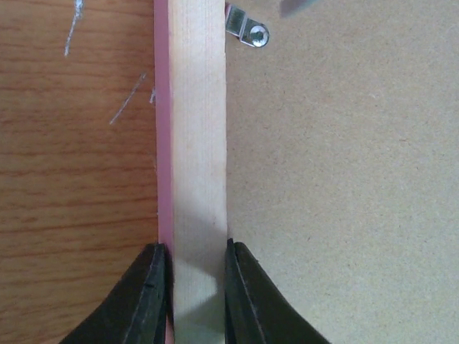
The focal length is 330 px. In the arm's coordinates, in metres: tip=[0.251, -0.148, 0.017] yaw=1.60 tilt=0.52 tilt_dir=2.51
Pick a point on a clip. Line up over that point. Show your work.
Clip: at (246, 27)
Spot straight below the gripper: (194, 264)
Gap right in the picture ≈ 0.020 m
Gap up in the picture ≈ 0.071 m
Picture right, in the arm's axes = (cos(yaw), sin(yaw)) = (cos(1.60), sin(1.60)) = (-0.029, 1.000)
Picture up, in the arm's axes = (-sin(yaw), cos(yaw)) = (-1.000, -0.029)
Move = gap right · picture right + gap up · picture up = 0.020 · (-0.029, 1.000) + 0.071 · (-1.000, -0.029) = (-0.072, 0.018) m
Target = tip + move = (0.251, -0.148) + (-0.072, 0.018) = (0.179, -0.130) m
Length of the move = √((-0.072)² + 0.018²) = 0.074 m
Lined up already (within 0.02 m)? 0.074 ≥ 0.02, so no
